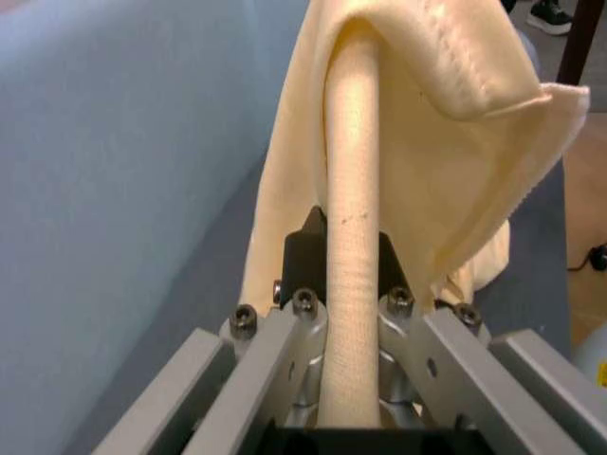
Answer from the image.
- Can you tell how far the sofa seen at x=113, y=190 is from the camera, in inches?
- Around 19.9 in
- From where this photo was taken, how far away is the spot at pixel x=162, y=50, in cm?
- Around 55.3 cm
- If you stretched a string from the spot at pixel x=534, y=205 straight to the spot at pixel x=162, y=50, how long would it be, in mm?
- Around 686 mm
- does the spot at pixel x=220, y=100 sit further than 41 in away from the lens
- No
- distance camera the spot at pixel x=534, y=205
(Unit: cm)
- Around 52.3 cm
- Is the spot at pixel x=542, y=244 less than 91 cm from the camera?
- Yes
